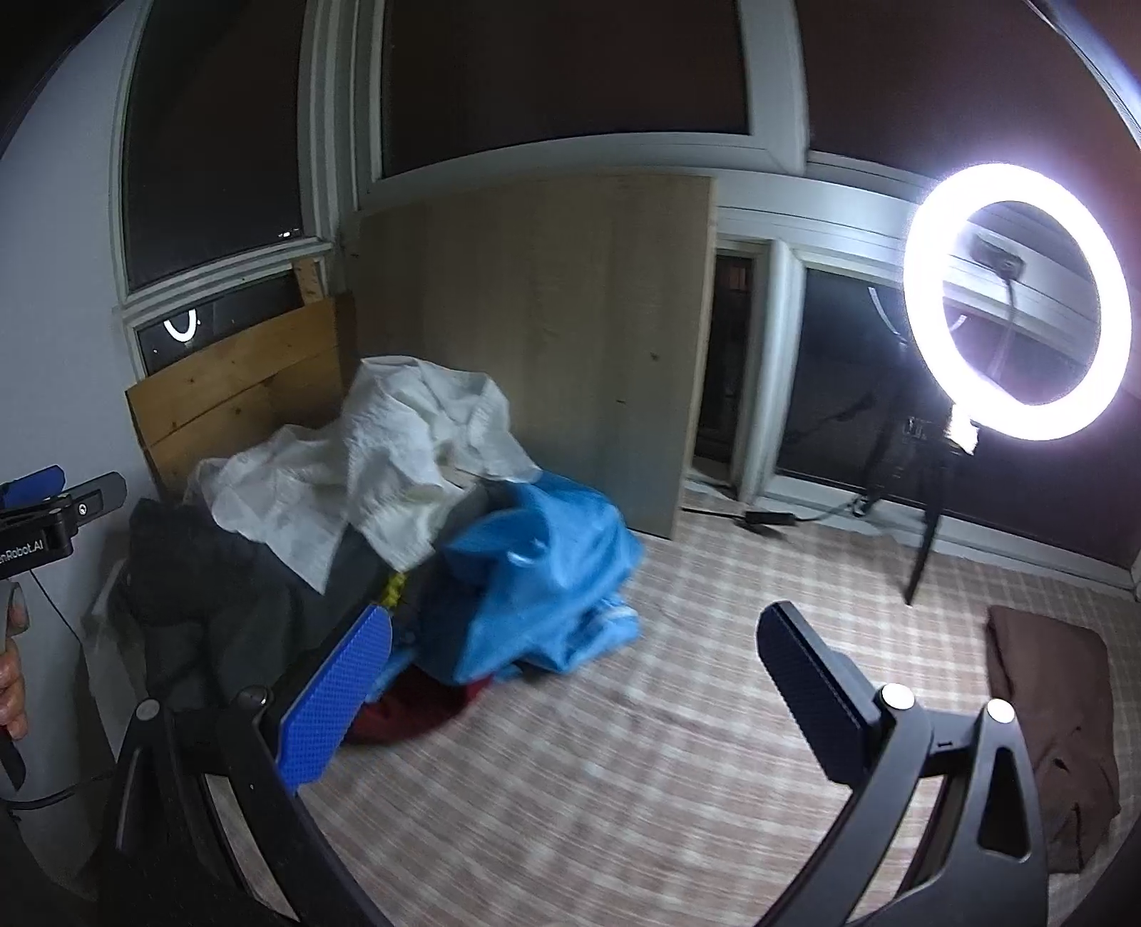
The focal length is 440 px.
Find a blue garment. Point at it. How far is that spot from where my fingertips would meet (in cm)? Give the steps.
Where the fingertips would meet: pixel (573, 599), depth ≈ 12.9 cm
Blue garment: pixel (535, 571), depth ≈ 32.7 cm
Ahead = object depth − fingertip depth = 32.7 − 12.9 = 19.8 cm
Right of the fingertips ≈ -2.7 cm
Down from the fingertips ≈ 3.4 cm
Total distance = √(ahead² + right² + down²) = √(19.8² + (-2.7)² + 3.4²) = 20.3 cm
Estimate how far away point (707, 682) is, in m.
0.335
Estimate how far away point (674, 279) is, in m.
0.390
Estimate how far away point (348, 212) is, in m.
0.578
